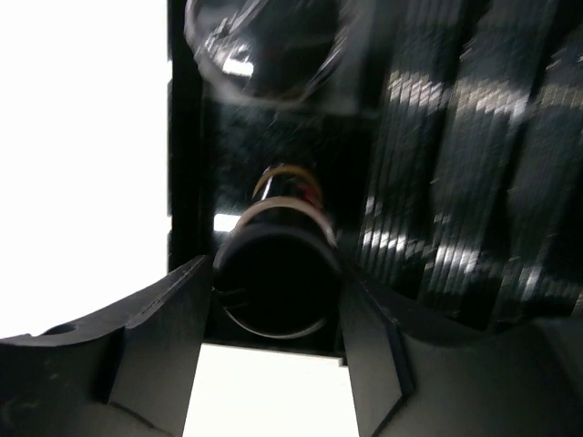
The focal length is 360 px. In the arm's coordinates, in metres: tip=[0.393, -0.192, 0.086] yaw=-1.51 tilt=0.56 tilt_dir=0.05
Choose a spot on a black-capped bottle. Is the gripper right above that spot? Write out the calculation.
Black-capped bottle: pixel (275, 278)
Spot straight below the gripper: (275, 264)
Offset right in the image ~ 0.000 m
Offset up in the image ~ 0.006 m (as if seen from straight overhead; perspective puts the point's pixel below the landing spot)
Image right, in the arm's axes = (cos(yaw), sin(yaw)) = (cos(-1.51), sin(-1.51)) = (0.061, -0.998)
Image up, in the arm's axes = (-sin(yaw), cos(yaw)) = (0.998, 0.061)
Move = offset right * image right + offset up * image up = 0.000 * (0.061, -0.998) + 0.006 * (0.998, 0.061) = (0.006, 0.000) m
Goal = tip + move = (0.393, -0.192) + (0.006, 0.000) = (0.399, -0.192) m
Length of the move = sqrt(0.006**2 + 0.000**2) = 0.006 m
Lined up (within 0.02 m)? 0.006 < 0.02, so yes
